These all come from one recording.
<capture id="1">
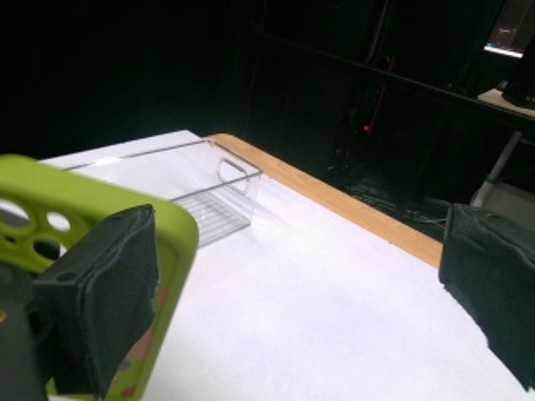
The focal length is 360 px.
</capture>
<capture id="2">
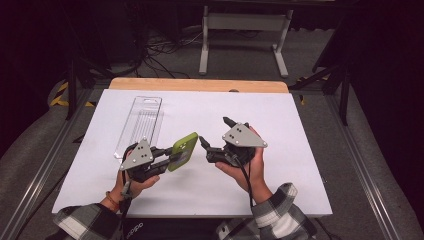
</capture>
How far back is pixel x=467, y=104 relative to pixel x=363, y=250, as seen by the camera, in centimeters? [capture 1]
54.9 centimetres
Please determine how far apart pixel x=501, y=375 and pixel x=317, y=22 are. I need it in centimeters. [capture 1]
151.0 centimetres
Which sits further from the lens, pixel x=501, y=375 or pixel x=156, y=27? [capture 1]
pixel x=156, y=27
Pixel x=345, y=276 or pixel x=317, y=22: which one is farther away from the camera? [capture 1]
pixel x=317, y=22
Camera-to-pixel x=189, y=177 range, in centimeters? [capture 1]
50.8 centimetres
